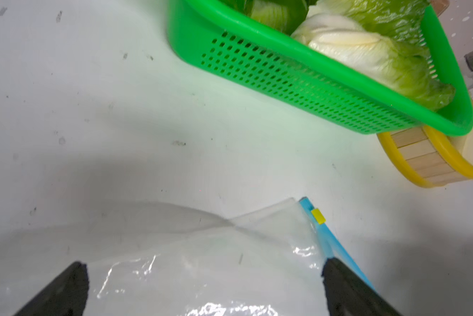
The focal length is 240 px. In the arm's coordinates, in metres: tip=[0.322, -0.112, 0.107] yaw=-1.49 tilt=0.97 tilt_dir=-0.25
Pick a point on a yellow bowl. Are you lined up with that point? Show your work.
Yellow bowl: at (423, 155)
Spot straight below the gripper: (147, 261)
Offset right in the image ~ 0.343 m
Offset up in the image ~ 0.111 m
Image right, in the arm's axes = (cos(yaw), sin(yaw)) = (cos(-1.49), sin(-1.49)) = (0.081, -0.997)
Image up, in the arm's axes = (-sin(yaw), cos(yaw)) = (0.997, 0.081)
Move = offset right * image right + offset up * image up = 0.343 * (0.081, -0.997) + 0.111 * (0.997, 0.081) = (0.138, -0.333) m
New position = tip + move = (0.322, -0.112) + (0.138, -0.333) = (0.460, -0.445) m
Length of the move = sqrt(0.138**2 + (-0.333)**2) = 0.360 m
Lined up (within 0.02 m)? 0.360 >= 0.02, so no
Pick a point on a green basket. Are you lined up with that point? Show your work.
Green basket: at (217, 39)
Spot straight below the gripper: (147, 261)
Offset right in the image ~ 0.030 m
Offset up in the image ~ 0.155 m
Image right, in the arm's axes = (cos(yaw), sin(yaw)) = (cos(-1.49), sin(-1.49)) = (0.081, -0.997)
Image up, in the arm's axes = (-sin(yaw), cos(yaw)) = (0.997, 0.081)
Move = offset right * image right + offset up * image up = 0.030 * (0.081, -0.997) + 0.155 * (0.997, 0.081) = (0.157, -0.017) m
New position = tip + move = (0.322, -0.112) + (0.157, -0.017) = (0.479, -0.129) m
Length of the move = sqrt(0.157**2 + (-0.017)**2) = 0.158 m
Lined up (within 0.02 m)? 0.158 >= 0.02, so no
